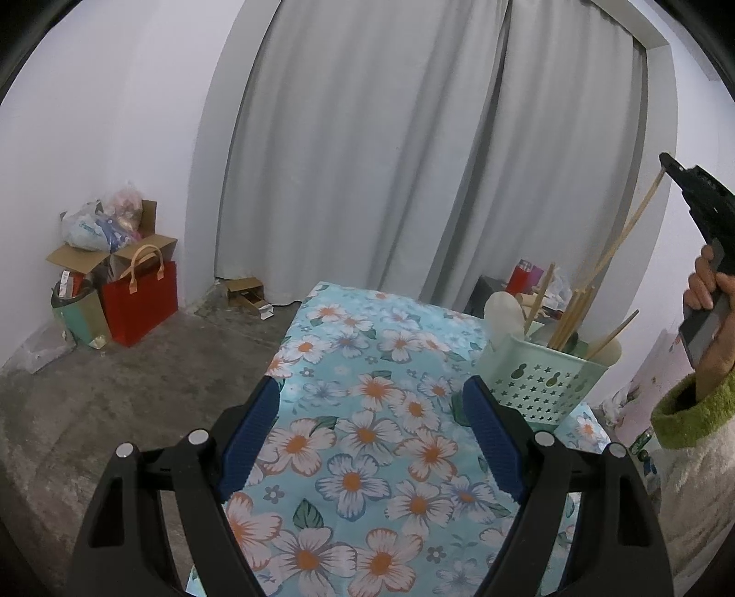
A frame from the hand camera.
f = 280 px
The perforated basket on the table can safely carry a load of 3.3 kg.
Prompt: Along the viewing direction, how far away is the mint-green perforated basket seen at 538,381 in centimetres?
Response: It's about 29.6 cm away.

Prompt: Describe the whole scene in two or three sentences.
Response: A table with a flowered cloth stands in a plain room with pale walls and long grey curtains, and a perforated basket of utensils sits on it. On the right, a hand holds a black device, which has a thin wooden stick at its tip. Cardboard boxes, plastic bags and a red bag are gathered on the bare floor to the left.

Prompt: Could you figure out which of the spot seen at 506,312 and the red bag seen at 140,303 is farther away?
Response: The red bag is further.

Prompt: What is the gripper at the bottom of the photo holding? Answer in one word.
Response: Nothing

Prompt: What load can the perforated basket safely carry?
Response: The perforated basket can safely carry 3.3 kg.

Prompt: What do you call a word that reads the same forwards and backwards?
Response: A palindrome

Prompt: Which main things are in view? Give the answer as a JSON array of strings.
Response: ["table with floral cloth", "perforated basket", "wooden sticks", "curtains", "red bag", "cardboard boxes", "plastic bags", "hand holding a black device"]

